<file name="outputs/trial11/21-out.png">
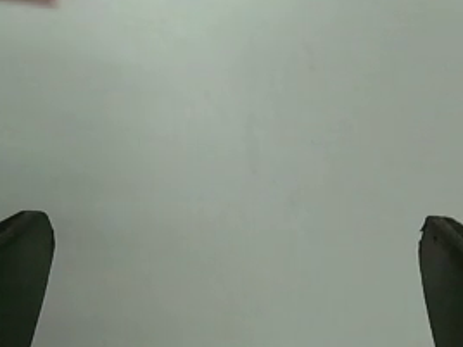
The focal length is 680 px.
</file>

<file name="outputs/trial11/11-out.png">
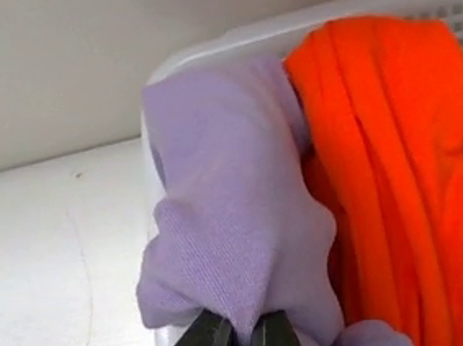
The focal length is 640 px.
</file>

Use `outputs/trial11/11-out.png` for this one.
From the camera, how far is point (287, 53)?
Approximately 0.446 m
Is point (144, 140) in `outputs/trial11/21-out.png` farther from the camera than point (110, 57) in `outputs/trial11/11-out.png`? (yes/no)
No
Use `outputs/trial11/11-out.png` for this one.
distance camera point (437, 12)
Approximately 0.433 m
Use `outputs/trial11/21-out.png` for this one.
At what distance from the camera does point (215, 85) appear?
Approximately 0.339 m
